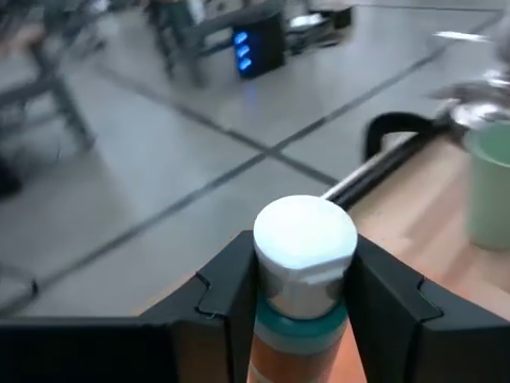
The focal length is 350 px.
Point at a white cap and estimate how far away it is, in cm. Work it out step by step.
Pixel: (304, 228)
Edge pixels: (305, 196), (305, 318)
Span in the image = 318 - 196 = 122 px
Physical span: about 3.3 cm
Depth = focal length * physical span / span in the image = 350 * 3.3 / 122 = 9.5 cm
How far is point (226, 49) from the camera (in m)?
4.039
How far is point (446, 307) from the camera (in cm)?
6.2
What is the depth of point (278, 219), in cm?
9.1
